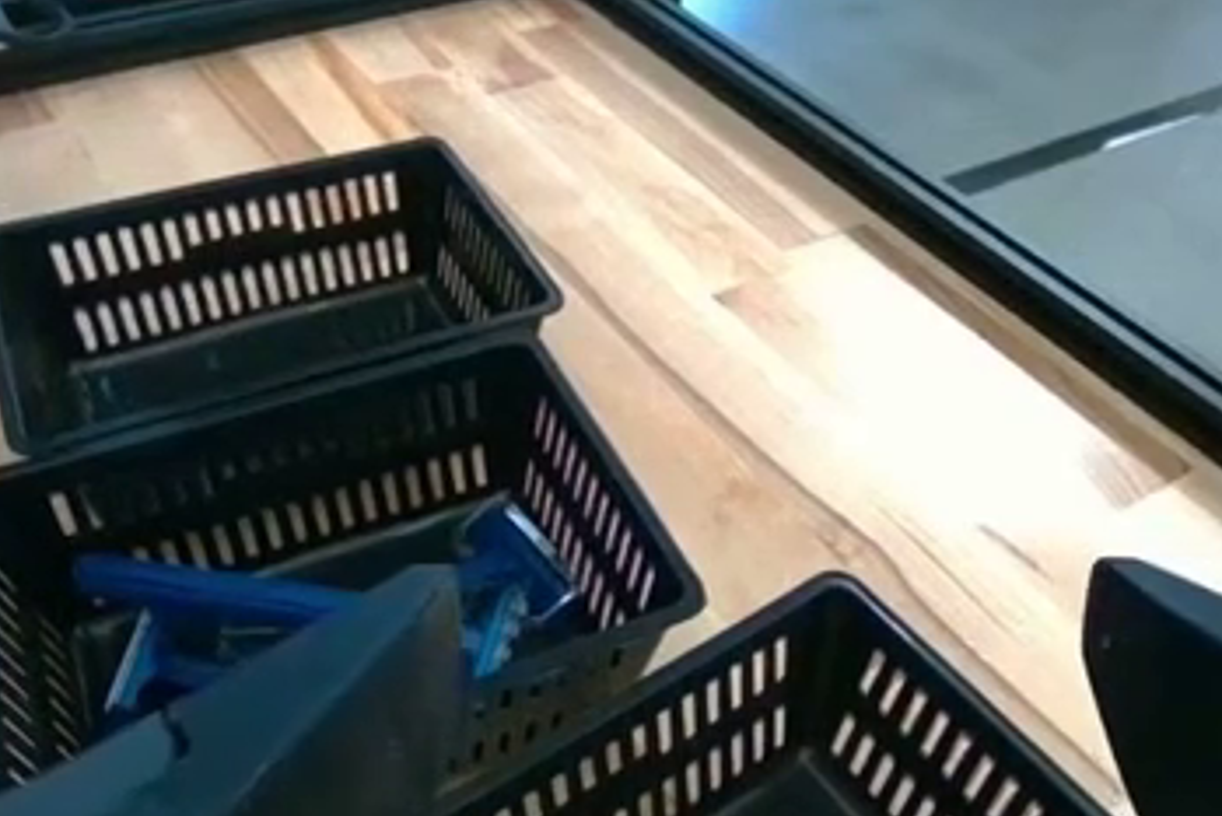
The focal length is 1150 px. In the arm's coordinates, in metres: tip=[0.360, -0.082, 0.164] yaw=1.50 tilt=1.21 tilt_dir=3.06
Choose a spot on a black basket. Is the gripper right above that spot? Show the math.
Black basket: at (187, 295)
Where the gripper would land: below the picture
Offset right in the picture ≈ -0.184 m
Offset up in the picture ≈ 0.256 m
Picture right, in the arm's axes = (cos(yaw), sin(yaw)) = (cos(1.50), sin(1.50)) = (0.071, 0.997)
Picture up, in the arm's axes = (-sin(yaw), cos(yaw)) = (-0.997, 0.071)
Move = offset right * picture right + offset up * picture up = -0.184 * (0.071, 0.997) + 0.256 * (-0.997, 0.071) = (-0.268, -0.165) m
New position = tip + move = (0.360, -0.082) + (-0.268, -0.165) = (0.092, -0.247) m
Length of the move = sqrt((-0.268)^2 + (-0.165)^2) = 0.315 m
Lined up (within 0.02 m)? 0.315 >= 0.02, so no
